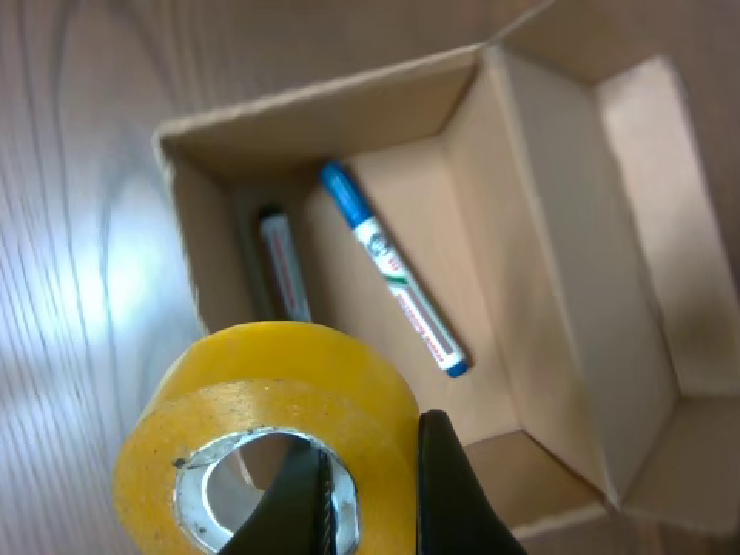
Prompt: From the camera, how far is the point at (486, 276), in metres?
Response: 0.275m

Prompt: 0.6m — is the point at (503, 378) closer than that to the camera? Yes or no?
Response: Yes

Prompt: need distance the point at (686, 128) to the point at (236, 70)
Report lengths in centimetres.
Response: 25.8cm

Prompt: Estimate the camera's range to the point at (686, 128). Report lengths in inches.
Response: 10.7in

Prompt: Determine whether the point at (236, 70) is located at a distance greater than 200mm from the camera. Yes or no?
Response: Yes

